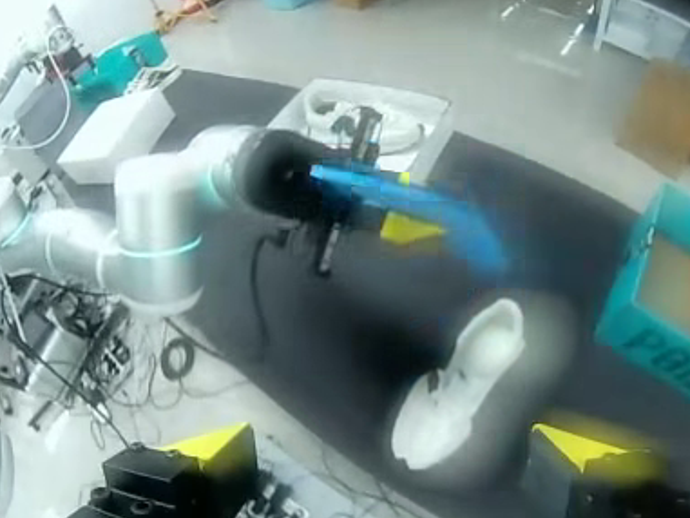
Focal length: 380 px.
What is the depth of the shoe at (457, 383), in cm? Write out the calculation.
Real size ≈ 28.6 cm
Endpoints: (406, 465), (511, 299)
Size in pixels = √((511 − 406)² + (465 − 299)²) = 196 px
Distance = focal length × real size ÷ size in pixels = 380 × 28.6 ÷ 196 = 55.4 cm
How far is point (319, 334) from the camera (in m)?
0.675
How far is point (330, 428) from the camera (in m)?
0.604
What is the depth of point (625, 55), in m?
2.090
